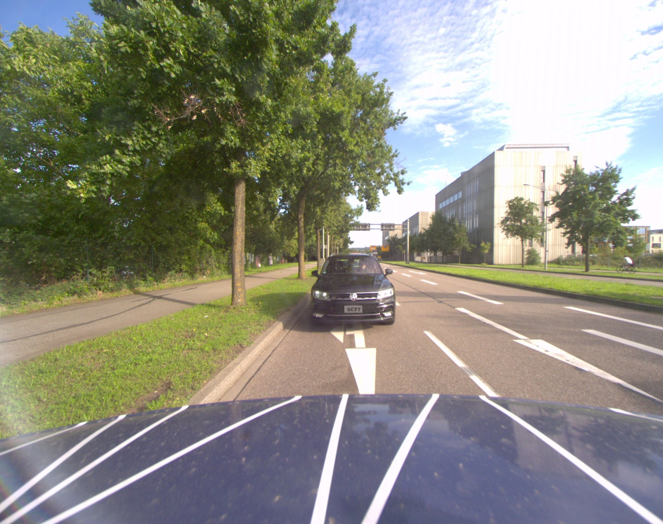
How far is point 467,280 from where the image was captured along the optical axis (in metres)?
16.2

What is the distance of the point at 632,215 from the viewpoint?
21.6 metres

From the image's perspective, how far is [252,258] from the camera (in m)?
29.2

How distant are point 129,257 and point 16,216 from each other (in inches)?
162

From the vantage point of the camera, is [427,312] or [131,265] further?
[131,265]

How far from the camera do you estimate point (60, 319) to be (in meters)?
6.73

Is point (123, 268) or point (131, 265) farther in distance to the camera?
point (131, 265)

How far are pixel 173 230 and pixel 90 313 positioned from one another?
6186mm

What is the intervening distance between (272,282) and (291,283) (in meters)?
1.32

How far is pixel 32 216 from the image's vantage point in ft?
27.4

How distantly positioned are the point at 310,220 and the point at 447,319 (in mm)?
15349

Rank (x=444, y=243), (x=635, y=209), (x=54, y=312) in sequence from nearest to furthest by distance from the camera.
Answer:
1. (x=54, y=312)
2. (x=635, y=209)
3. (x=444, y=243)

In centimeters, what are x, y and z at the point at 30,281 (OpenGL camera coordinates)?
(-799, -52, -760)

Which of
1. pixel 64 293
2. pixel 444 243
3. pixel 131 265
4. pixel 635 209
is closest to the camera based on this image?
pixel 64 293

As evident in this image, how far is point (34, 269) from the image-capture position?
777 centimetres

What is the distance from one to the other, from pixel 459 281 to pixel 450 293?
17.6 feet

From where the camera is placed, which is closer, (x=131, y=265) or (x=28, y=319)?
(x=28, y=319)

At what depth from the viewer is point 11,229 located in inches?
317

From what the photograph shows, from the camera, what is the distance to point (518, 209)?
33707 millimetres

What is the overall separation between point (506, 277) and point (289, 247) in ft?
172

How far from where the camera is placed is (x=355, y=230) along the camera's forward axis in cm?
4181

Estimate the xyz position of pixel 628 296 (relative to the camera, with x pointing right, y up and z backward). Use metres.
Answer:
(9.71, -1.11, -8.15)

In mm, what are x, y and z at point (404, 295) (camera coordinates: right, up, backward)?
(3092, -1406, -11026)
